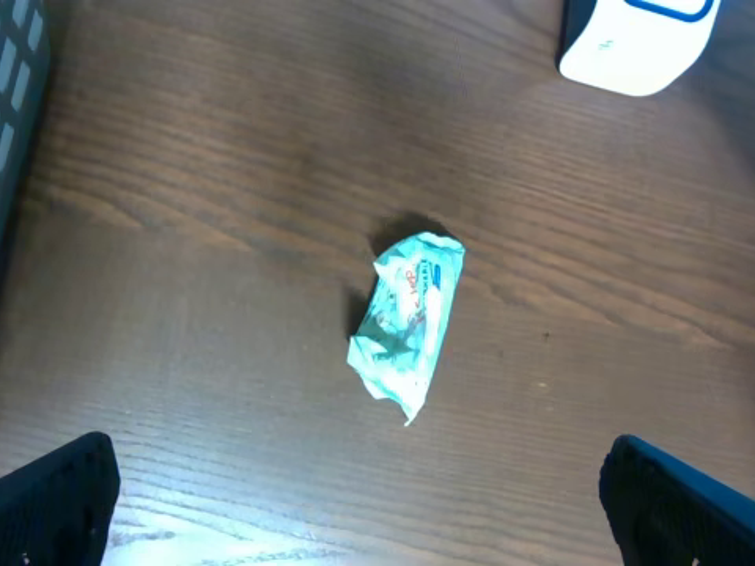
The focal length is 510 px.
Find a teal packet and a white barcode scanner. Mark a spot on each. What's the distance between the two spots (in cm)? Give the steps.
Teal packet: at (395, 343), depth ≈ 31.8 cm
White barcode scanner: at (633, 40), depth ≈ 35.7 cm
Gap in the image plane ≈ 27.0 cm
Depth gap = 35.7 - 31.8 = 3.9 cm
Distance = √(gap in the image plane² + depth gap²) = √(27.0² + 3.9²) = 27.3 cm
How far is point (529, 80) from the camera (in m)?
0.399
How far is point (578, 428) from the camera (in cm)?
37.1
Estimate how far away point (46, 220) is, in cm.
32.4
